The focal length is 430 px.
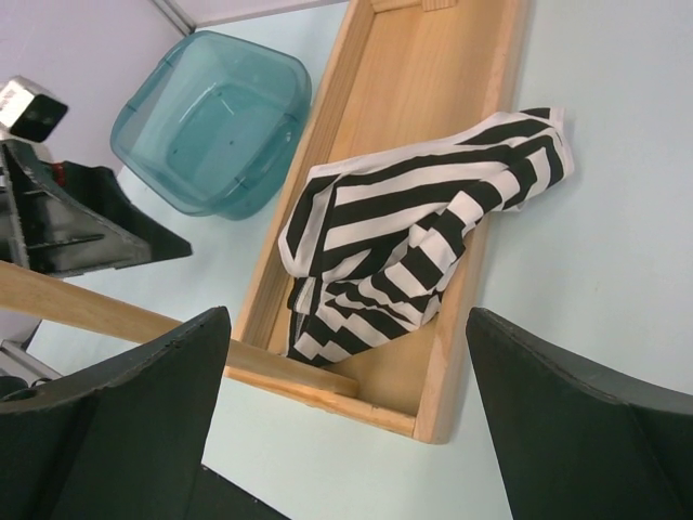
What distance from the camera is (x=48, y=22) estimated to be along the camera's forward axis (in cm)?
72.5

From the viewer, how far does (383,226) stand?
376 mm

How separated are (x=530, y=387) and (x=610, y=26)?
51.3 cm

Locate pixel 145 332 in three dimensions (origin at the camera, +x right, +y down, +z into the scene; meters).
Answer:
(-0.103, 0.035, 0.211)

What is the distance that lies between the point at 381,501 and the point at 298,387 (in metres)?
0.126

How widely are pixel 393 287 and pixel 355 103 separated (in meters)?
0.325

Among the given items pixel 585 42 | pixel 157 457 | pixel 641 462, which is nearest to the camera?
pixel 641 462

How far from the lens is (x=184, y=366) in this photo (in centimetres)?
10.9

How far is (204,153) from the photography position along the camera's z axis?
27.43 inches

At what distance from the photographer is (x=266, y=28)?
0.760 metres

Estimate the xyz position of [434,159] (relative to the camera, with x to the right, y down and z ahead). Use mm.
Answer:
(75, -93, 382)

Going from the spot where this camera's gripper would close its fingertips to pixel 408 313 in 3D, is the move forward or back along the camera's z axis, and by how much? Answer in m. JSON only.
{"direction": "forward", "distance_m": 0.229}

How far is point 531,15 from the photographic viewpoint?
503 mm

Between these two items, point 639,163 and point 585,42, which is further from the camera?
point 585,42

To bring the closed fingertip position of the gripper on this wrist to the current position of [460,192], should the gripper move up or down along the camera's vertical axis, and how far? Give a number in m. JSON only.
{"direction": "up", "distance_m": 0.074}

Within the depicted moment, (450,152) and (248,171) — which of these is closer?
(450,152)

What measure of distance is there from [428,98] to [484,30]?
11.0 centimetres

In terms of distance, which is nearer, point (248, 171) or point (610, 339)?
point (610, 339)

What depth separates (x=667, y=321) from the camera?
1.093ft

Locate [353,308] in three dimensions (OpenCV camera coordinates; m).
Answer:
(0.002, 0.045, 0.420)

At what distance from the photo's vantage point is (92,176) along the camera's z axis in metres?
0.390

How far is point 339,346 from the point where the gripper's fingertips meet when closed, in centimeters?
28.6

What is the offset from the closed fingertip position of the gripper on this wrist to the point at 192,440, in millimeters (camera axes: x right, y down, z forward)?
(-42, 31, -36)

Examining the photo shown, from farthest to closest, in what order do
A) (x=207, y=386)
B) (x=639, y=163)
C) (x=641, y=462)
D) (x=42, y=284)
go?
(x=639, y=163) > (x=42, y=284) > (x=207, y=386) > (x=641, y=462)

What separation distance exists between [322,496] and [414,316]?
0.197m

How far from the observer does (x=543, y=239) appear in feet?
1.312

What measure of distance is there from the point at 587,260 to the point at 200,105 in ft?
2.190
